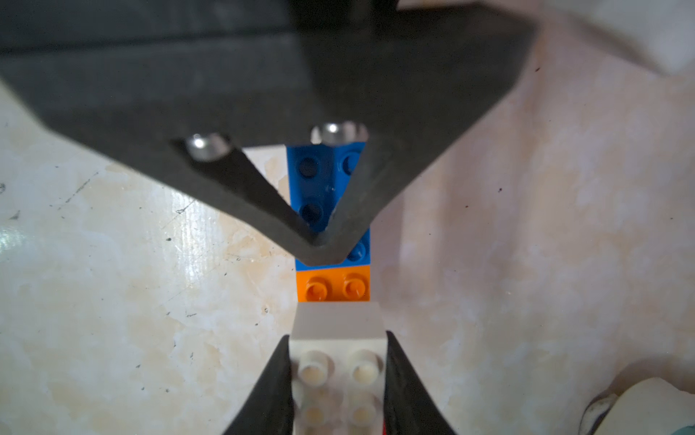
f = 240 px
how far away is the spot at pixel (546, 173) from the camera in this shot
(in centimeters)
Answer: Approximately 17.3 cm.
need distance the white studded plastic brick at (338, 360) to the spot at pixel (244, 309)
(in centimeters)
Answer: Approximately 10.8 cm.
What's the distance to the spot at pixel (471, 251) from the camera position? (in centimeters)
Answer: Approximately 17.8 cm.
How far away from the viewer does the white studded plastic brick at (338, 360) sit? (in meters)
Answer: Approximately 0.080 m.
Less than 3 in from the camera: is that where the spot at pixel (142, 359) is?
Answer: No.
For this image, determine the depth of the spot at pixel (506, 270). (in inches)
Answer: Approximately 7.3 in.
